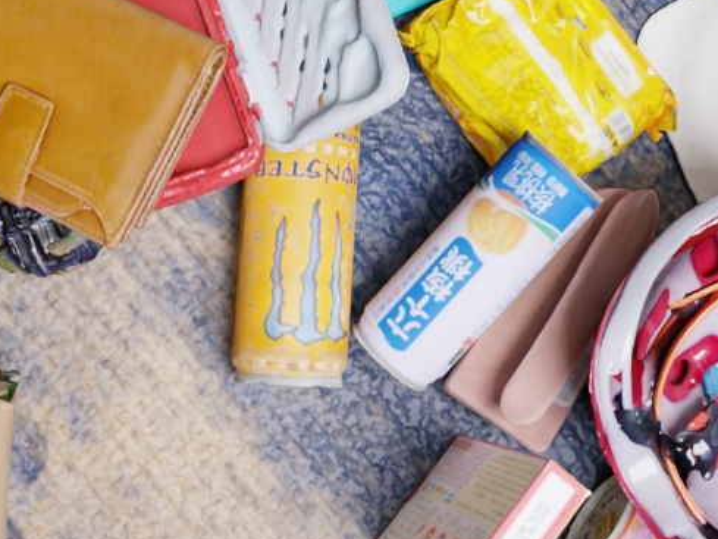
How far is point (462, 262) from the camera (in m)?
0.652
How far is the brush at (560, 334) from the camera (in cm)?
70.5
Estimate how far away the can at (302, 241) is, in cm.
67.9
